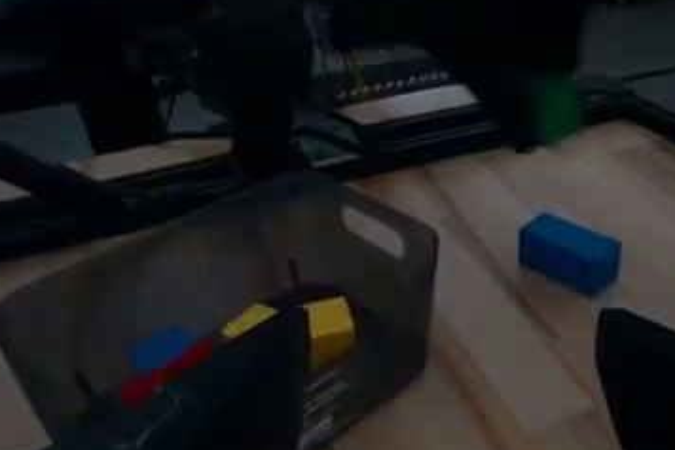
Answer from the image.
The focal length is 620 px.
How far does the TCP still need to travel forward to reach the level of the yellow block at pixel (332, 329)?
Close to 7.7 inches.
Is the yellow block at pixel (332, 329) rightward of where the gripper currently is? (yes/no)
No
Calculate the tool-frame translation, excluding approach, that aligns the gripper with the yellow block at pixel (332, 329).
Shift 1.9 inches to the left and 4.5 inches down.
